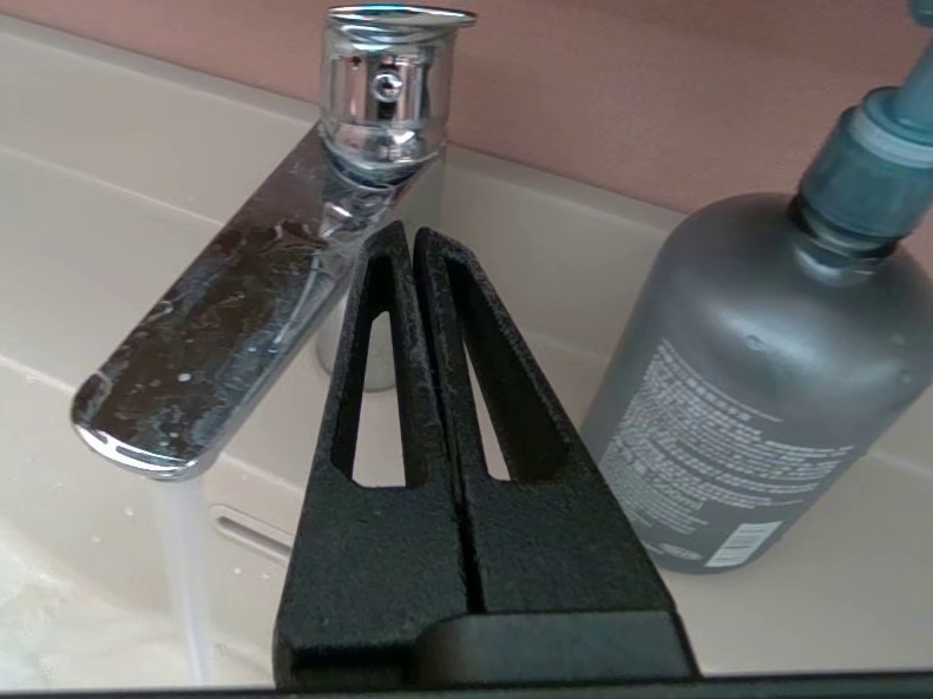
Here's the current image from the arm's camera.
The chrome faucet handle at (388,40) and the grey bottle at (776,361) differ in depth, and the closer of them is the grey bottle.
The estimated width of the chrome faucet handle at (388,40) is 4.1 centimeters.
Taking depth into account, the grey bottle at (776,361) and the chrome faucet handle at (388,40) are 14.0 centimeters apart.
